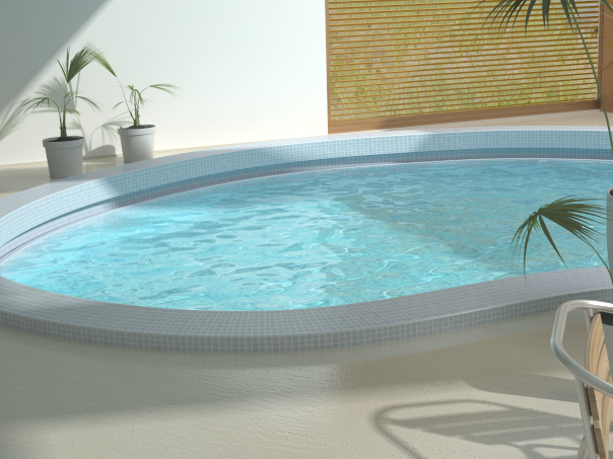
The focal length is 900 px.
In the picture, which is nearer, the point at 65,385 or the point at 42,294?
the point at 65,385

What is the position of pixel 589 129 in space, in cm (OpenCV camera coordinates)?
(312, -112, 1024)

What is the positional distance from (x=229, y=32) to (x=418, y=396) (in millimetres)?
7158

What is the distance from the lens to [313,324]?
4.27 m

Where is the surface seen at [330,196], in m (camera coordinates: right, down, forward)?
(0.23, -0.33, 8.73)

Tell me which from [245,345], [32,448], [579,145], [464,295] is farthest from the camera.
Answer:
[579,145]

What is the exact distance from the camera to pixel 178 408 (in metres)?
3.59

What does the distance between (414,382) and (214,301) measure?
2.14m

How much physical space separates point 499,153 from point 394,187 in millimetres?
2077

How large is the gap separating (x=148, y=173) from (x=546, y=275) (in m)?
4.69

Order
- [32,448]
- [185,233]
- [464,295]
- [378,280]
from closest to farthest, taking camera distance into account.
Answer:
[32,448] → [464,295] → [378,280] → [185,233]

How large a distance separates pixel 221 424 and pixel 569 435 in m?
1.26

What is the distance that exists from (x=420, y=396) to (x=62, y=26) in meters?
7.01

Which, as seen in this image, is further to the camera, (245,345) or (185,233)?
(185,233)

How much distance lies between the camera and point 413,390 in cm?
374

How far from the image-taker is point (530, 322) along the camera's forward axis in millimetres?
4489

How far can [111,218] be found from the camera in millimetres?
8027

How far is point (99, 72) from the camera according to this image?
959cm

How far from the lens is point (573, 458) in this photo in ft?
10.5

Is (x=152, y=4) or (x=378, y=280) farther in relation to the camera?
(x=152, y=4)

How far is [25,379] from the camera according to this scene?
3.88 meters

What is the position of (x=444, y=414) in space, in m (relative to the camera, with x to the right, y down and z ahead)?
(0.52, 0.70, 3.52)

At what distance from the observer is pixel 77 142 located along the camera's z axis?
859 centimetres
